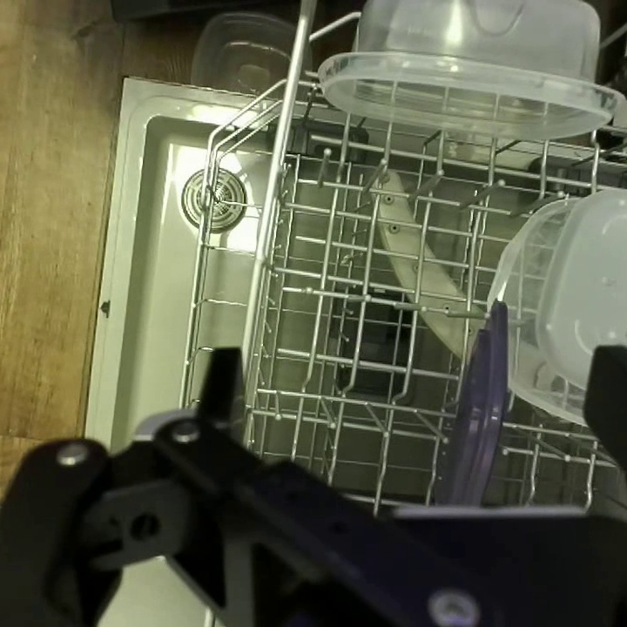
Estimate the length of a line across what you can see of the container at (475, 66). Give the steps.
Physical size ≈ 14.7 cm
Edge pixels: (320, 69), (594, 69)
Size in pixels = 594 - 320 = 274 px
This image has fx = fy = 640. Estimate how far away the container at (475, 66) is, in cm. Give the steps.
Depth = focal length · physical size / size in pixels = 640 · 14.7 / 274 = 34.3 cm
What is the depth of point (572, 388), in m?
0.41
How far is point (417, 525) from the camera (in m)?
0.10
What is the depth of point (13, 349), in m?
1.03
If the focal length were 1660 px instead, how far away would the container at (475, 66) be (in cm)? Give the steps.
Depth = focal length · physical size / size in pixels = 1660 · 14.7 / 274 = 89.1 cm
